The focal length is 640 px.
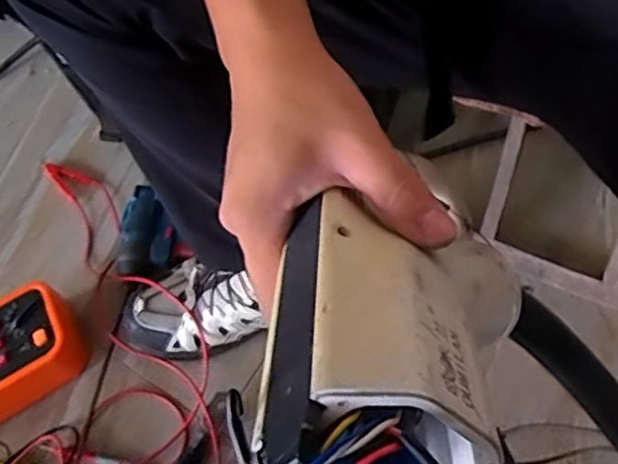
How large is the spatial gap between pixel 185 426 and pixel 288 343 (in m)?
0.526

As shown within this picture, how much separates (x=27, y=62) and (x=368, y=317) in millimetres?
1014

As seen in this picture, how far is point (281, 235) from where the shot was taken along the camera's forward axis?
27.7 centimetres

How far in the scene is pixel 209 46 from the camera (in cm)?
43.1

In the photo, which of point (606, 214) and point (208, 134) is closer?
point (208, 134)

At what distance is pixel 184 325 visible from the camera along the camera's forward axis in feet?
2.334

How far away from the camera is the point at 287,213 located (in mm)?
276

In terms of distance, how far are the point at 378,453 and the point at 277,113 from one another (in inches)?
5.79

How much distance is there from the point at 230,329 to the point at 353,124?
46.1 cm

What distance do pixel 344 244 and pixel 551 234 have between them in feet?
1.902

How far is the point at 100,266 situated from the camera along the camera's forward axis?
0.843 metres

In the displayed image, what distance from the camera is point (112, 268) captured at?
79.8 centimetres

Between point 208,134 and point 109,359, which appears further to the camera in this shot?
point 109,359

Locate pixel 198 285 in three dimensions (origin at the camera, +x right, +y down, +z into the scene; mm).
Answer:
(-112, 48, 716)

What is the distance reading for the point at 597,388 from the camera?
0.462 m

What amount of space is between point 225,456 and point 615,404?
38.8 cm

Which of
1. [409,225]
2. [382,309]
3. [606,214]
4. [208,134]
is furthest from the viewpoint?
[606,214]

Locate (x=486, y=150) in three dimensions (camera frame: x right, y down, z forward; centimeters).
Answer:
(23.3, -10.8, 80.3)

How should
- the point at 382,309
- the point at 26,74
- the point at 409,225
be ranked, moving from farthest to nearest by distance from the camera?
the point at 26,74 > the point at 409,225 > the point at 382,309

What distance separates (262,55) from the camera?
284 millimetres

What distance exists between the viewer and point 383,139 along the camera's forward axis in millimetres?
271

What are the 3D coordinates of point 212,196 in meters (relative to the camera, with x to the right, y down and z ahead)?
(-0.077, -0.034, 0.547)

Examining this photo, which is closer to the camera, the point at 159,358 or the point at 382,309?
the point at 382,309
